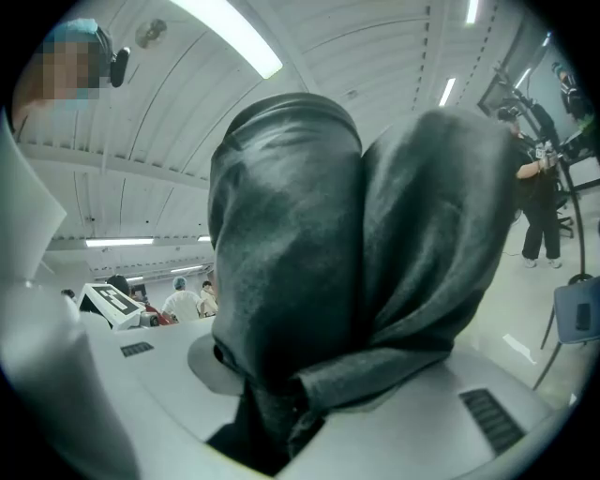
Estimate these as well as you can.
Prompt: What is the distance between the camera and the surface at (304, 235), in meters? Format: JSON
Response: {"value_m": 0.085}

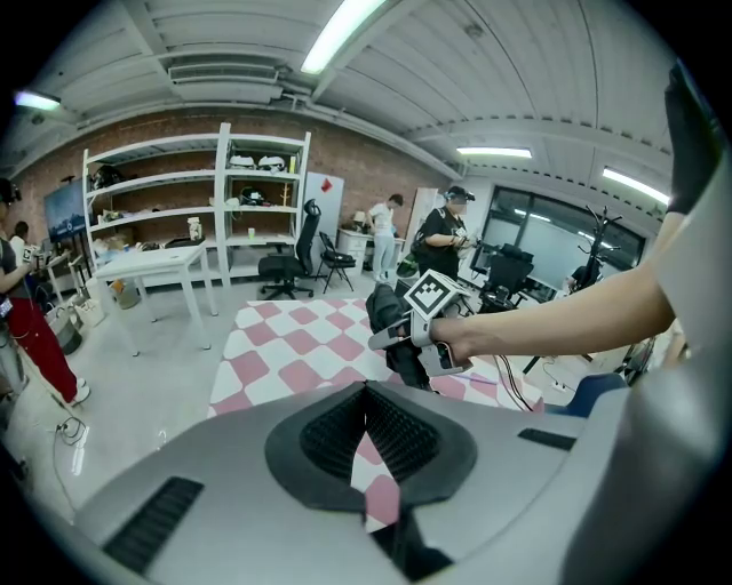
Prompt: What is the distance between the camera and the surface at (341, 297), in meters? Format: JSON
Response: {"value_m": 2.365}

